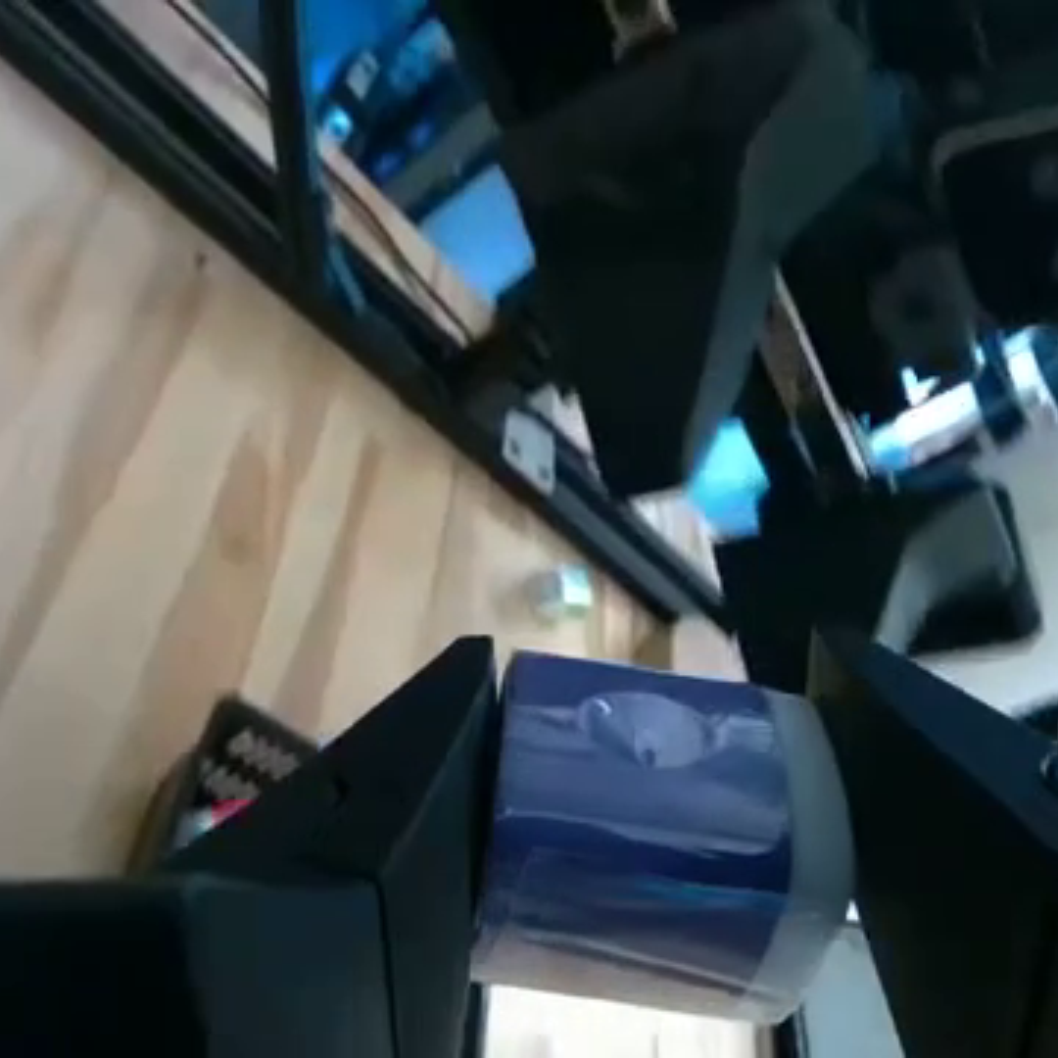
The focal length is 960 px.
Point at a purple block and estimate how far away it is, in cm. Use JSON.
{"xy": [648, 809], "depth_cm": 8.7}
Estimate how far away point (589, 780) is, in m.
0.088
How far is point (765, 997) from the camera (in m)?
0.090
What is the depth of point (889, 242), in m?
0.187
